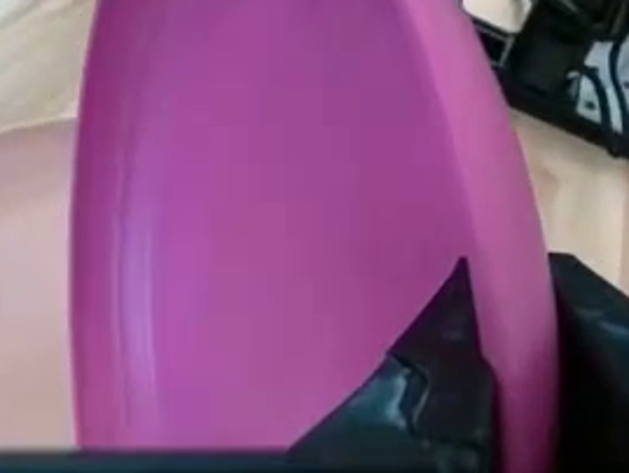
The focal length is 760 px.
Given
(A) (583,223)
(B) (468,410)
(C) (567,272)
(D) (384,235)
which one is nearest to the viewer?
(B) (468,410)

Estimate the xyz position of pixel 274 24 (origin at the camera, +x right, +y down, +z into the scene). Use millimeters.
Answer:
(-8, -44, 157)

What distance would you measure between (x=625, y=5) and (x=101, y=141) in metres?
0.42

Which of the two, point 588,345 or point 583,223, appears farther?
point 583,223

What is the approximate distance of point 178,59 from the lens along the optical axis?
194mm

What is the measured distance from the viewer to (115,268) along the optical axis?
0.23m

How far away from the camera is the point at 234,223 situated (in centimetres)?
18.4

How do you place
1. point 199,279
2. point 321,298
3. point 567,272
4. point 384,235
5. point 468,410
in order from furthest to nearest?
point 199,279 → point 321,298 → point 384,235 → point 567,272 → point 468,410

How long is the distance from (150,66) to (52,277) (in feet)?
0.70

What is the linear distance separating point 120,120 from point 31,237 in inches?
8.10

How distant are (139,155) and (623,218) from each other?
409 millimetres

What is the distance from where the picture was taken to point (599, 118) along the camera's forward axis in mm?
562

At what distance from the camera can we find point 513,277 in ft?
0.25

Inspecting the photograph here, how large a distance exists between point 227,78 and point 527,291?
11.6 cm

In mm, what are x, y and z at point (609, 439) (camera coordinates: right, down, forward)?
(27, 19, 68)

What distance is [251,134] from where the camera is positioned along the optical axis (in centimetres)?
17.5

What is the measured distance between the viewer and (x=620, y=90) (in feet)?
1.88

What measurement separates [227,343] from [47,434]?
0.18 metres

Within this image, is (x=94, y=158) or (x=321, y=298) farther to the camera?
(x=94, y=158)

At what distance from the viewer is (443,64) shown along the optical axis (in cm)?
8.3

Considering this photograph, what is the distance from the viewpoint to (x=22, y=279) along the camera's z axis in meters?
0.38

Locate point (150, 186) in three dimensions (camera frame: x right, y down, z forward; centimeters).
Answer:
(-4.3, -1.4, 21.3)
